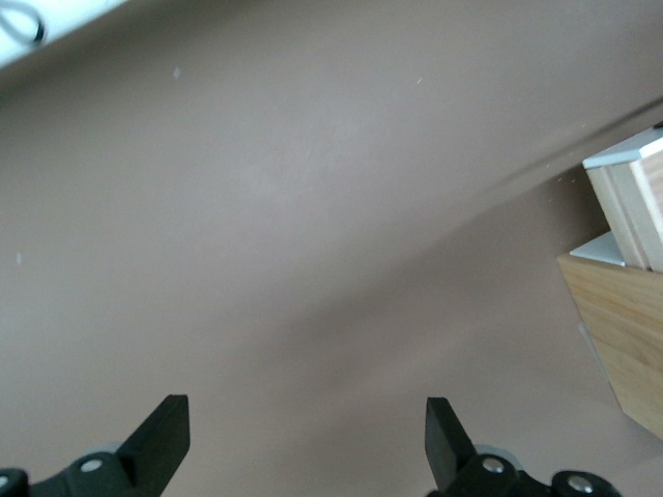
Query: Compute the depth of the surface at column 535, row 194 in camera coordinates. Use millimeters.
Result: It's about 518 millimeters away.
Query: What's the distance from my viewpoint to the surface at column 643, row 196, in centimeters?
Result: It's about 35.9 centimeters away.
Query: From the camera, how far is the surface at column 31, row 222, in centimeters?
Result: It's about 50.5 centimeters away.
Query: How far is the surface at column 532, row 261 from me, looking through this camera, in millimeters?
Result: It's roughly 531 millimeters from the lens.
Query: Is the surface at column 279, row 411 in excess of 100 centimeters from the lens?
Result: No
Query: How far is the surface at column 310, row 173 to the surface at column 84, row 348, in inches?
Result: Just about 14.9 inches.
